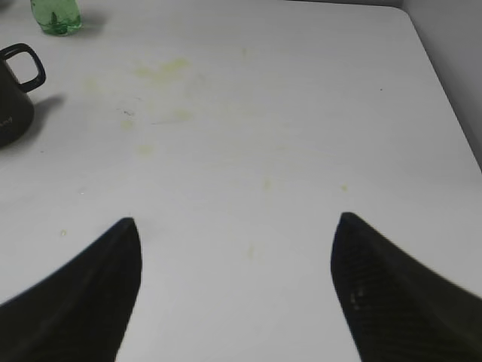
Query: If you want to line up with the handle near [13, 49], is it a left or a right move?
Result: left
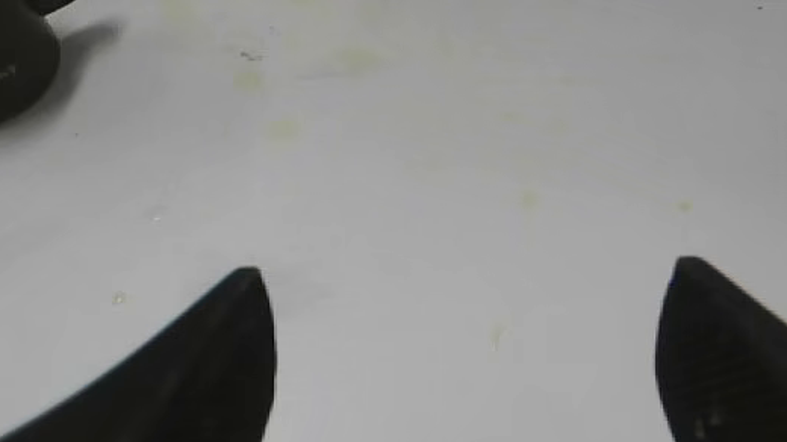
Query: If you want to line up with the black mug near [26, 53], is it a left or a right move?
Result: left
